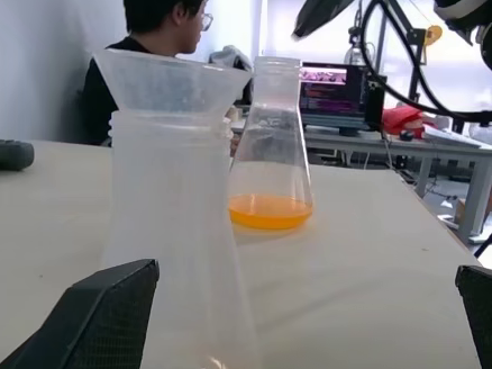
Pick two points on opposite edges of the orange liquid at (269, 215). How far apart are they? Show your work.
True span: about 3.6 cm
Edges: (269, 229), (271, 194)
Span in pixels = sqrt((271 - 269)^2 + (229 - 194)^2) = 35 px
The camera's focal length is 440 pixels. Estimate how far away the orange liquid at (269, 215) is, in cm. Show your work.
Depth = focal length * true span / span in pixels = 440 * 3.6 / 35 = 45.3 cm
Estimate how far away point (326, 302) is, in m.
0.31
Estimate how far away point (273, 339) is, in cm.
26.0
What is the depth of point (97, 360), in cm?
6.8
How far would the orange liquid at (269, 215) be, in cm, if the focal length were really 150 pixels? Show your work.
Depth = focal length * true span / span in pixels = 150 * 3.6 / 35 = 15.4 cm
